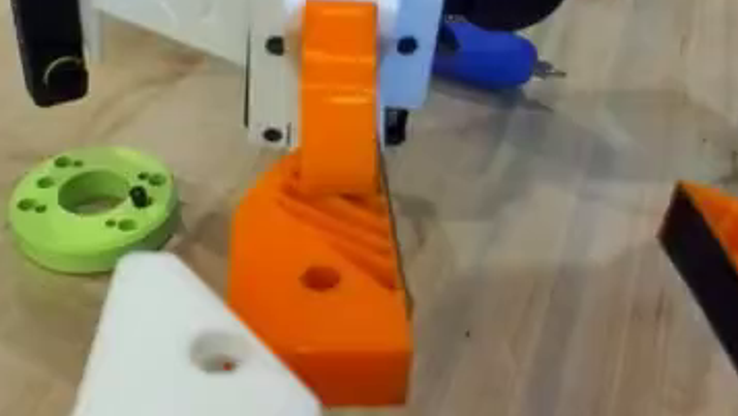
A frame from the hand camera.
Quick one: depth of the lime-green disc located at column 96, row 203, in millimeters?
about 427mm
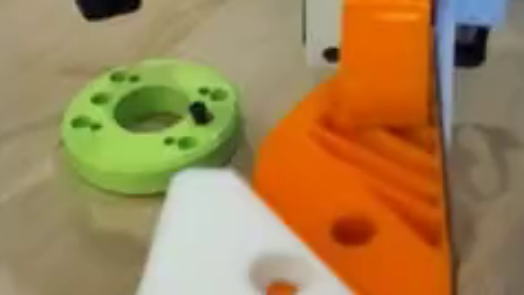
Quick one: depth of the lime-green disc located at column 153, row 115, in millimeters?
about 431mm
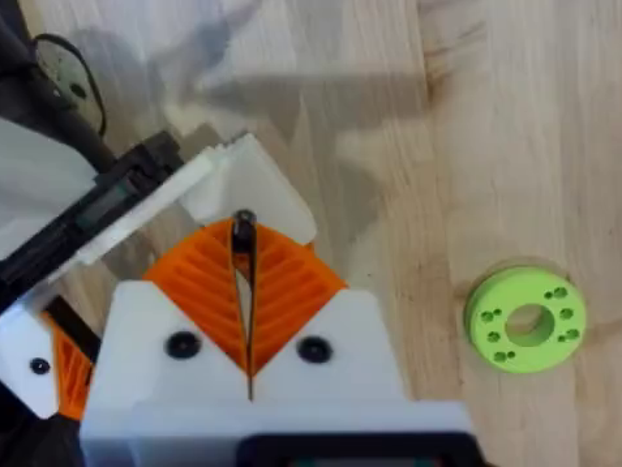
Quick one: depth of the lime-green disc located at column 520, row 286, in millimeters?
about 372mm
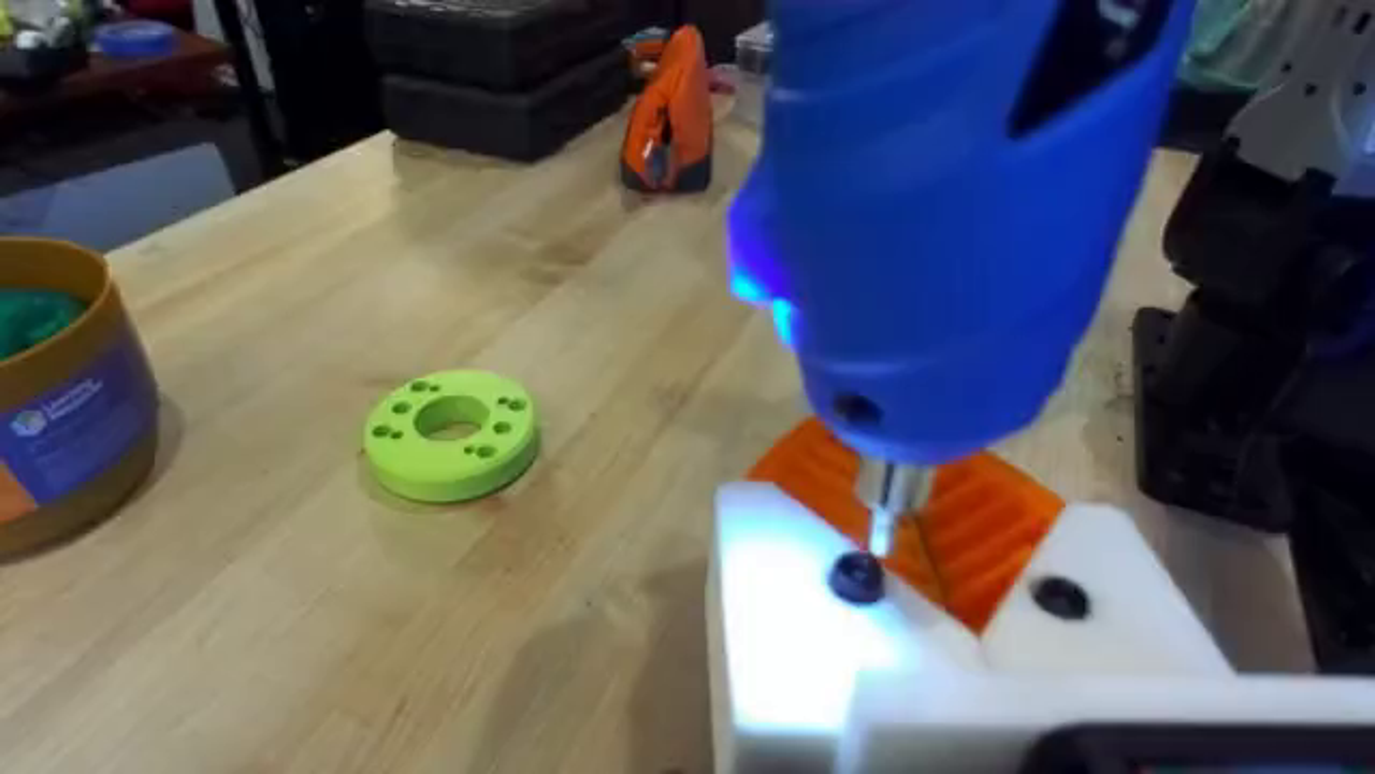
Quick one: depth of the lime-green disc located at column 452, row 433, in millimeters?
about 425mm
